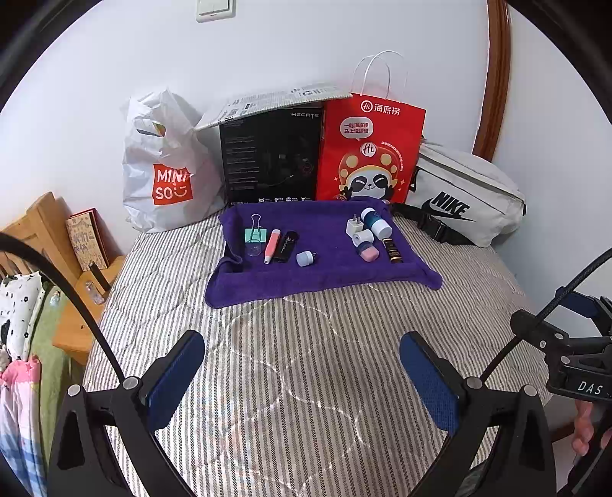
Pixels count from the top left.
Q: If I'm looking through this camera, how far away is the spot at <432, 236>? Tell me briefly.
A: About 48.5 cm.
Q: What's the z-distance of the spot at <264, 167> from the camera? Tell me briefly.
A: About 47.1 cm from the camera.
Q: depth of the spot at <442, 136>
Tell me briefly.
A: It's about 52.9 cm away.
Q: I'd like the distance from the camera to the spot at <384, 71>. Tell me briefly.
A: It's 39.2 cm away.
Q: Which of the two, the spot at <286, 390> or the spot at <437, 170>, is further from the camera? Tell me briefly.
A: The spot at <437, 170> is further.
